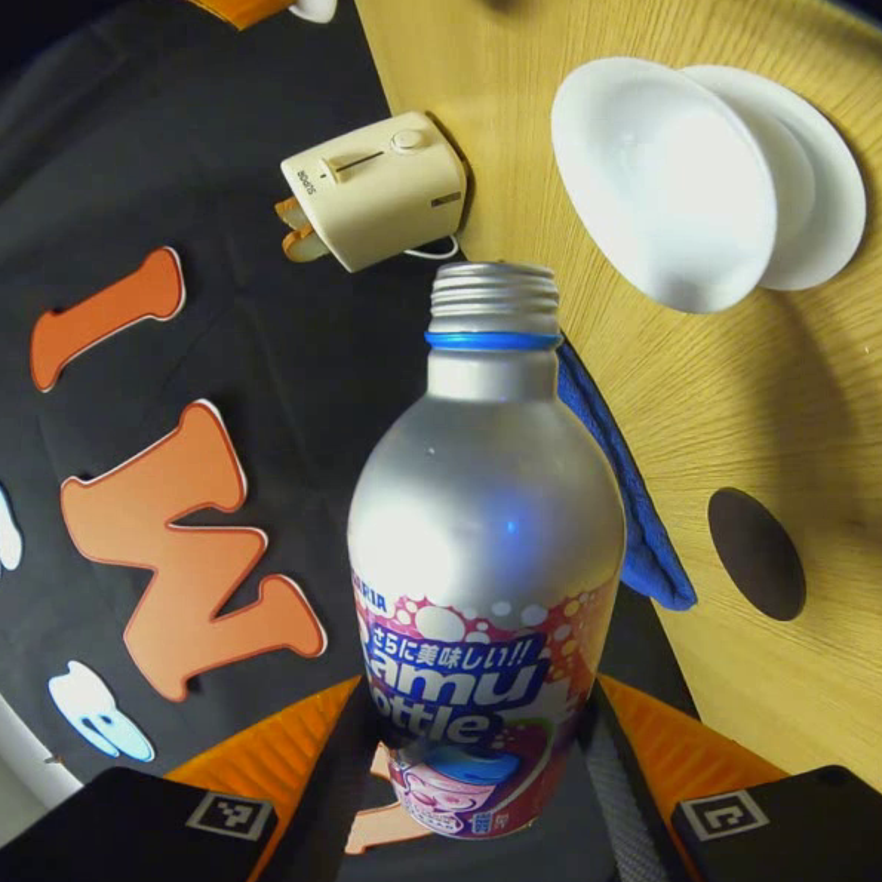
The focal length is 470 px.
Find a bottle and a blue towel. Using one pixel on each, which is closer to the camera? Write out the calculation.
Bottle: at (488, 503), depth ≈ 8.1 cm
Blue towel: at (652, 569), depth ≈ 39.9 cm
Depths: 8.1 < 39.9
Closer: bottle
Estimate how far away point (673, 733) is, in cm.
9.6
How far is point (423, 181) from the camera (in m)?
0.34
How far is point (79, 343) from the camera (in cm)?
49.1
